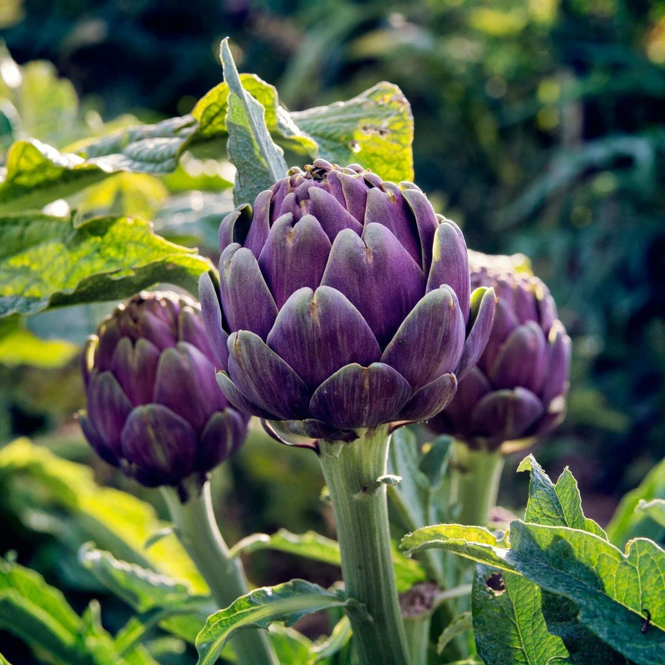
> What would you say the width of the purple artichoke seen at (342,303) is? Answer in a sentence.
For the purple artichoke seen at (342,303), the width is 0.100 meters.
